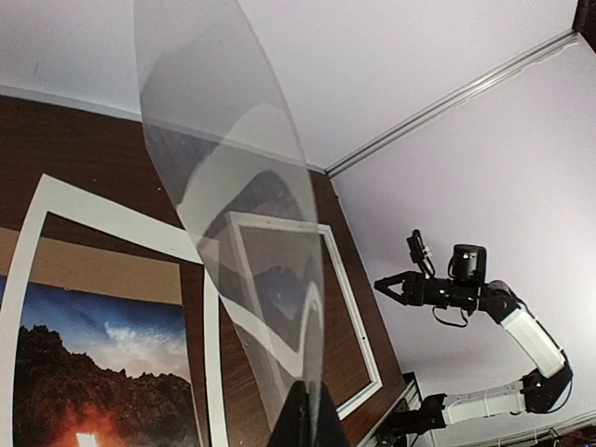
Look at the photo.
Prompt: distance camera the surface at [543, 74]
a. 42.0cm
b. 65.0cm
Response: b.

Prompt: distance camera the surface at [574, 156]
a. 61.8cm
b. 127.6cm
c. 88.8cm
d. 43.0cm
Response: a.

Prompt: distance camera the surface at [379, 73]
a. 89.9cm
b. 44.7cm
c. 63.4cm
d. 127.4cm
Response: c.

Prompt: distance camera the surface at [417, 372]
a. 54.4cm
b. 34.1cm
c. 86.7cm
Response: c.

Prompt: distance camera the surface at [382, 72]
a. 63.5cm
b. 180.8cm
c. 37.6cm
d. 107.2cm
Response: a.

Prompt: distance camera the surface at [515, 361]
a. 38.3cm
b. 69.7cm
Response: b.

